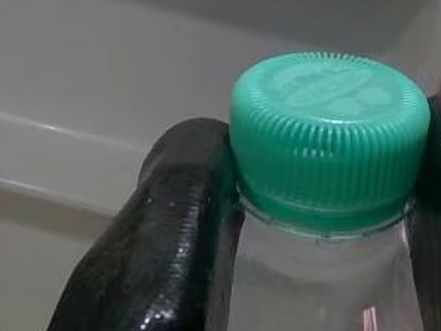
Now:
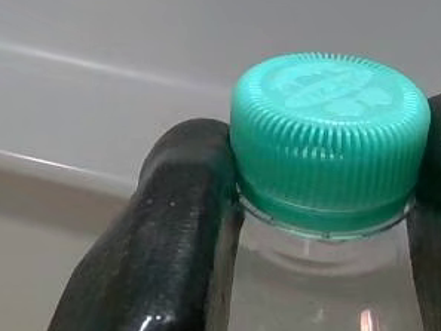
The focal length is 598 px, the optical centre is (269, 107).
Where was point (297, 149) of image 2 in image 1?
moved
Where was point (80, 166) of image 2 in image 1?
[93, 203]
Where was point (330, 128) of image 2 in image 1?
moved
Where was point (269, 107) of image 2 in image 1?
moved
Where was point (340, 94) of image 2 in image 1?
moved
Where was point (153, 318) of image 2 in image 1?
on the gripper
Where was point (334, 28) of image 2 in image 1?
hidden
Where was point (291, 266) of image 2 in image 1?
moved
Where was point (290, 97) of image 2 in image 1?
moved
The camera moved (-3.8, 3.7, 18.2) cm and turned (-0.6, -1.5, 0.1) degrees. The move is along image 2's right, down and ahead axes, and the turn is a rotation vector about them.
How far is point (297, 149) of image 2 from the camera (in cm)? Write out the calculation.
In image 1: it moved, so can't triangulate
Estimated depth ≈ 8.0 cm
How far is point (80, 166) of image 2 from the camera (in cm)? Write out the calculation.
In image 1: (93, 203)
Lens distortion: small
Corrected for the turn = (93, 203) rotated by (0.6, 1.5, -0.1) degrees = (110, 196)
Shift in x = 110 - 80 = 30 px
Pixels from centre = 110 - 269 = -159 px
Depth = (focal length · move right - pixels from centre · move ahead) / shift = (598 · (-3.8) - (-159) · 18.2) / 30 = (-2272.4 - (-2893.8)) / 30 = 621.4 / 30 = 20.7 cm
